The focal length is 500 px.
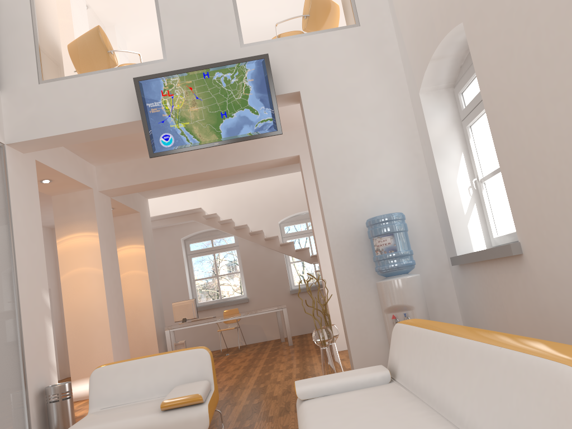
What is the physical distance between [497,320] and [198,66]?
11.9 feet

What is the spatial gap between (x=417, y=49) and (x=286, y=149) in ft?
10.8

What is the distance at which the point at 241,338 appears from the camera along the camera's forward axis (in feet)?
36.4

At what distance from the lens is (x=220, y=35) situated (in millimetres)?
5342

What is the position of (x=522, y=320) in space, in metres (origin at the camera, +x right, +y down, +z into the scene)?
(1.66, 0.74, 3.48)

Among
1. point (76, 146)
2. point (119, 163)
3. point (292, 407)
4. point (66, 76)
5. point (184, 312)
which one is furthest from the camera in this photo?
point (184, 312)

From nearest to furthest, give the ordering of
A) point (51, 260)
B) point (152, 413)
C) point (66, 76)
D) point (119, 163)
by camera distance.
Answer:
point (152, 413)
point (66, 76)
point (119, 163)
point (51, 260)

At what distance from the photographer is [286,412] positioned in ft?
13.2

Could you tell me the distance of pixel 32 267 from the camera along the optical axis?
5.30 m

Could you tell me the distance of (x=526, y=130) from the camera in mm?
2963

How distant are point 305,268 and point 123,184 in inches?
267

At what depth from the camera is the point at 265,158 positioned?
25.1 ft

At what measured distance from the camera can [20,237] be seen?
5173 mm

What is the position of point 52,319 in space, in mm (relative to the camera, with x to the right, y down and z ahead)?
(-5137, 2319, 10911)

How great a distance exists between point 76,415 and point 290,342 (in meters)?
4.24

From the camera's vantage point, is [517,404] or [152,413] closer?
[517,404]

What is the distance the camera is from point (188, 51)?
17.5 ft

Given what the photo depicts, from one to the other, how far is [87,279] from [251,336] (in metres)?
4.75

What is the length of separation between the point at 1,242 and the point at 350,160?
3557 millimetres

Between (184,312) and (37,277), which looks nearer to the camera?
(37,277)

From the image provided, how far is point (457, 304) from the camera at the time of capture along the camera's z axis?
4.84m

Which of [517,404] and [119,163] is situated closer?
[517,404]

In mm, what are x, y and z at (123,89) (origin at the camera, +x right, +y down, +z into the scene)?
(-1728, -1329, 5274)
